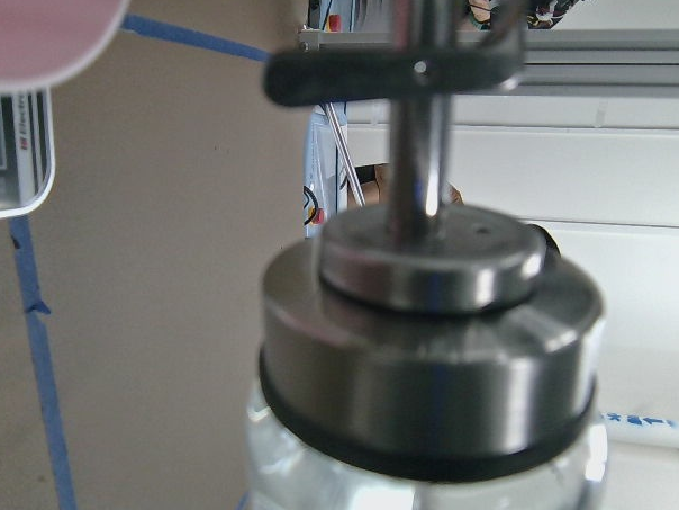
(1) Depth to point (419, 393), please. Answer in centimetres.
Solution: 12.7 cm
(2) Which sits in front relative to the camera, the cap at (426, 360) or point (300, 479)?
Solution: the cap at (426, 360)
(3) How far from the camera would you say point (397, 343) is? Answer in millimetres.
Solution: 130 mm
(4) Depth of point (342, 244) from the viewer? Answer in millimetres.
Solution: 155 mm
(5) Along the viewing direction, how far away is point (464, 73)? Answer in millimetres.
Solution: 118 mm
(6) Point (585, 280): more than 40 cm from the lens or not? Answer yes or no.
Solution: no
